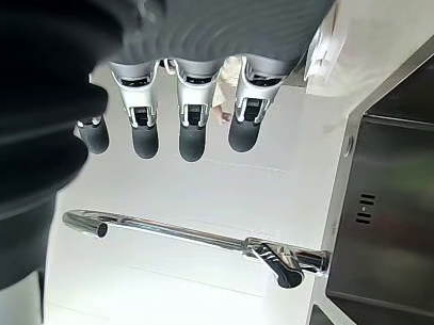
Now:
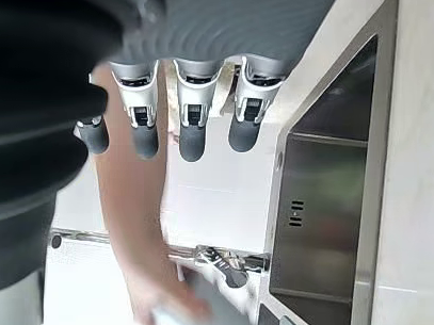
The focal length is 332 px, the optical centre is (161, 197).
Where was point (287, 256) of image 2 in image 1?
[351, 256]
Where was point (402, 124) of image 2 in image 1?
out of view
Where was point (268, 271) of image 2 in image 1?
[326, 271]
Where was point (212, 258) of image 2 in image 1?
[263, 253]
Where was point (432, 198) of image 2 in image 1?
out of view
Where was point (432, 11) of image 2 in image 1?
out of view
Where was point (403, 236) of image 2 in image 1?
out of view
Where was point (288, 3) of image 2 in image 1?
on the gripper
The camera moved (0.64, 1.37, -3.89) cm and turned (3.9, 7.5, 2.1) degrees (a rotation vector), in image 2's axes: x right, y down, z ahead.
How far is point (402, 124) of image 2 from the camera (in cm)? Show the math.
Match in image 1: out of view, so can't triangulate
Estimated depth: about 24.9 cm
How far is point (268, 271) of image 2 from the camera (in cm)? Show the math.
Match in image 1: (326, 271)
Lens distortion: small
Without the rotation = (326, 271) rotated by (-3.9, -7.5, -2.1) degrees = (280, 285)
Parallax in y = 285 - 271 = 14 px
Pixels from centre = 285 - 197 = 88 px
Depth = (focal length * move down - pixels from centre * move ahead) / parallax = (332 * 1.37 - 88 * (-3.89)) / 14 = (454.84 - (-342.32)) / 14 = 797.16 / 14 = 56.9 cm
